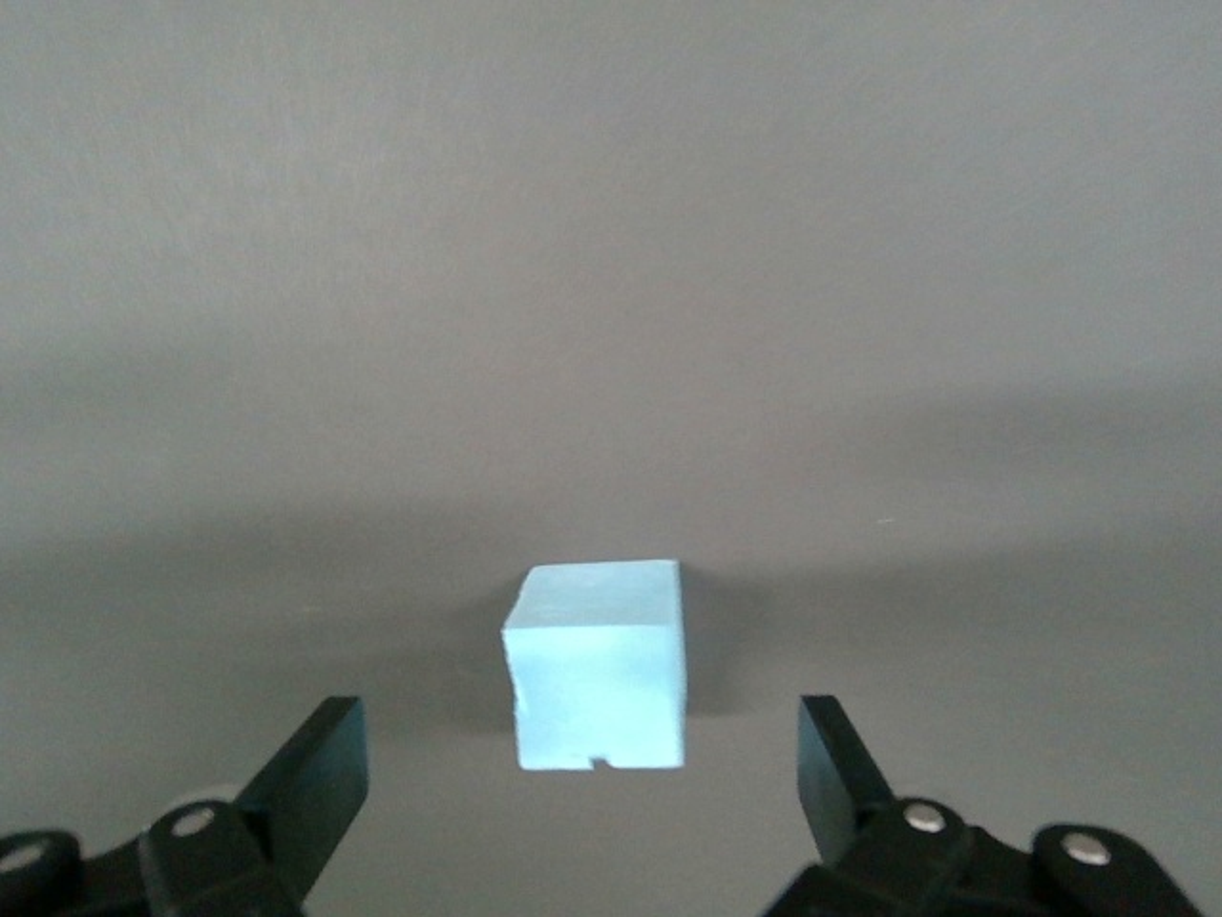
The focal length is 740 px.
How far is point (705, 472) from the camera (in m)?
0.30
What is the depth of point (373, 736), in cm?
34.2
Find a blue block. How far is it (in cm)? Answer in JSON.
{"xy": [594, 663], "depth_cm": 26.2}
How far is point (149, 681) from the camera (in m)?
0.34
